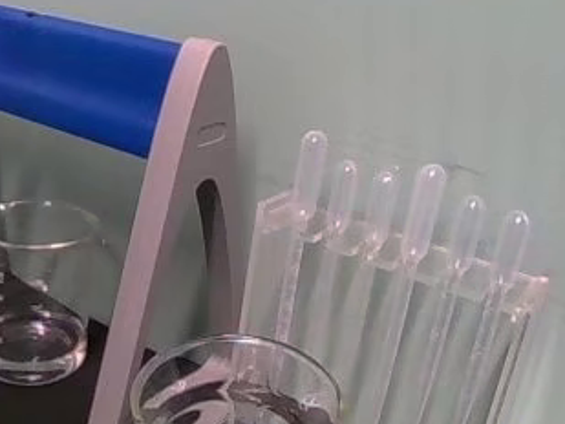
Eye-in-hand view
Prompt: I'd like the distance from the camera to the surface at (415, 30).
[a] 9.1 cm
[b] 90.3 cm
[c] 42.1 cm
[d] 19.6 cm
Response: [c]

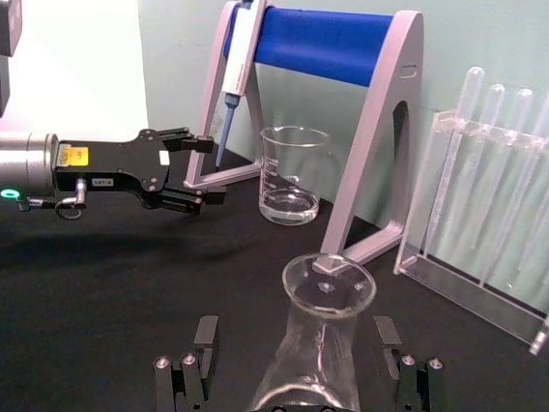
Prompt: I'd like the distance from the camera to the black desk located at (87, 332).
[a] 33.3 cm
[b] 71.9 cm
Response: [a]

